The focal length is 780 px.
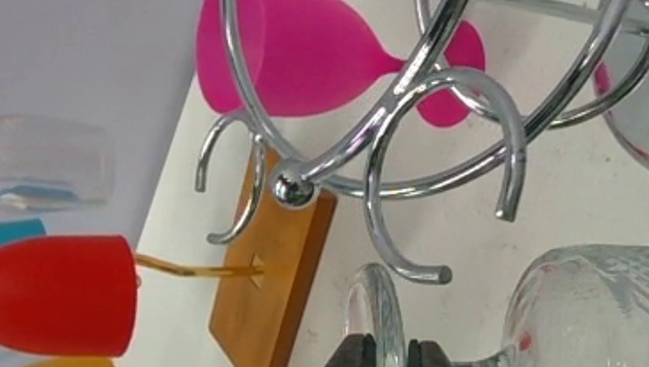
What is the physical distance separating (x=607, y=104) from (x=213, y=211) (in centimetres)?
51.3

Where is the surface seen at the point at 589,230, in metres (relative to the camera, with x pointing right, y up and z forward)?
(0.152, -0.027, 0.431)

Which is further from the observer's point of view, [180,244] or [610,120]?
[180,244]

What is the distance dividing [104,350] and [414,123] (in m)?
0.264

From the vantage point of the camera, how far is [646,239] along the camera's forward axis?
15.74 inches

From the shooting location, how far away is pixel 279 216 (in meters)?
0.688

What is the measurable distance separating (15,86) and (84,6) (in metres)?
0.109

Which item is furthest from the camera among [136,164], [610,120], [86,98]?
[136,164]

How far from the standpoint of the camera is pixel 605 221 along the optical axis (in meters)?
0.423

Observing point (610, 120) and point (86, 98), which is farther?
point (86, 98)

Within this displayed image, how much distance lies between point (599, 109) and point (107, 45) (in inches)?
22.38

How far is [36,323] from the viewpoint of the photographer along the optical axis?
49.6cm

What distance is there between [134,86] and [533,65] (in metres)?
0.525

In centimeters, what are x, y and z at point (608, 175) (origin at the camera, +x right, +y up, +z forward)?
(16.0, 0.4, 42.1)

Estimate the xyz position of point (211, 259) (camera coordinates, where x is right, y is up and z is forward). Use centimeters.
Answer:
(-11.8, -8.2, 84.0)

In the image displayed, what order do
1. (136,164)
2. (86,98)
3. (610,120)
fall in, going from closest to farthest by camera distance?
1. (610,120)
2. (86,98)
3. (136,164)

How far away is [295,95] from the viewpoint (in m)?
0.448

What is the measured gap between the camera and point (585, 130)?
0.437m

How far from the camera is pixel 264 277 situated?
703mm

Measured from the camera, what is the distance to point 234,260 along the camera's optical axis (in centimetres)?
75.2

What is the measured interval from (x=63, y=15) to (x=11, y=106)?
0.371ft

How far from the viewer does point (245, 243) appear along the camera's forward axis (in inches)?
28.96
